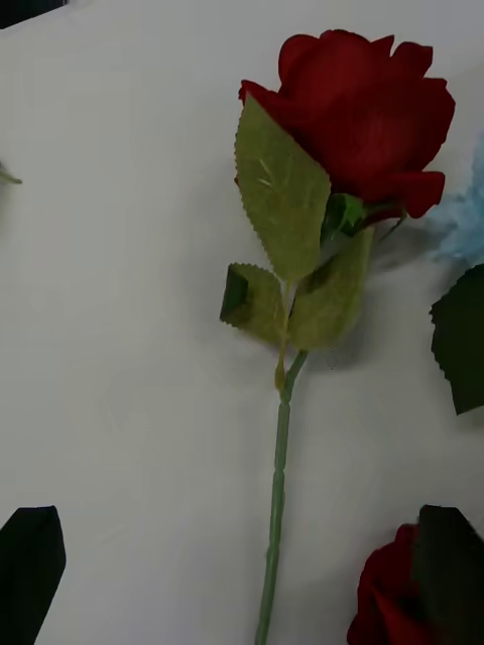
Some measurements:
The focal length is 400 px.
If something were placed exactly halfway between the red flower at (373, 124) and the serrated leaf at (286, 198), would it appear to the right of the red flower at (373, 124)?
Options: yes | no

no

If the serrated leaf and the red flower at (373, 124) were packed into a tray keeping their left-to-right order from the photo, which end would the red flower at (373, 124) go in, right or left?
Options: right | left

right

